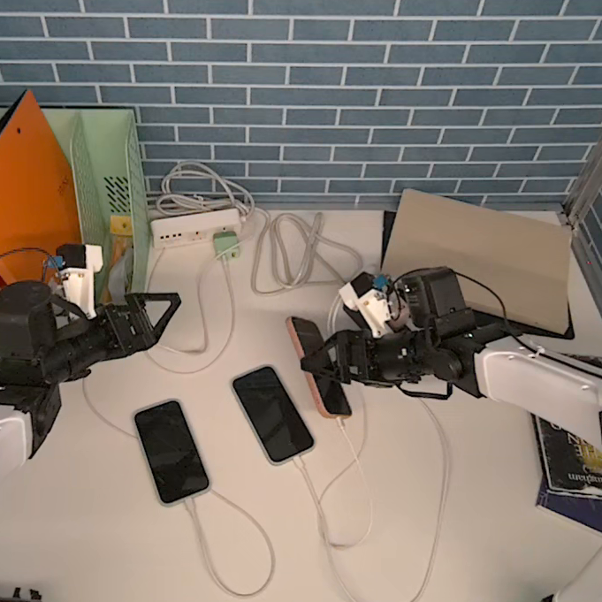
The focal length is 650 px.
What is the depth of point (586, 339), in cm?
106.8
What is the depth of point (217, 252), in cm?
114.7
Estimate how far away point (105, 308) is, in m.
0.744
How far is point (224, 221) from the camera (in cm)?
116.1
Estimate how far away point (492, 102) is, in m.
1.092
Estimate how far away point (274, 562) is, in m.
0.832
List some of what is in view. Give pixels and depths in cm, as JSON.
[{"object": "middle phone green case", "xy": [259, 391], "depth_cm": 99.8}, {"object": "orange file folder", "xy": [14, 208], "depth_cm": 98.9}, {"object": "white power strip", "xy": [191, 234], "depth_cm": 114.8}, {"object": "green plastic file basket", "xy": [102, 150], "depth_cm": 104.0}]
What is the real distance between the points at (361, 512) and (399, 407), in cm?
17.2
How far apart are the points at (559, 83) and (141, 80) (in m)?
0.684
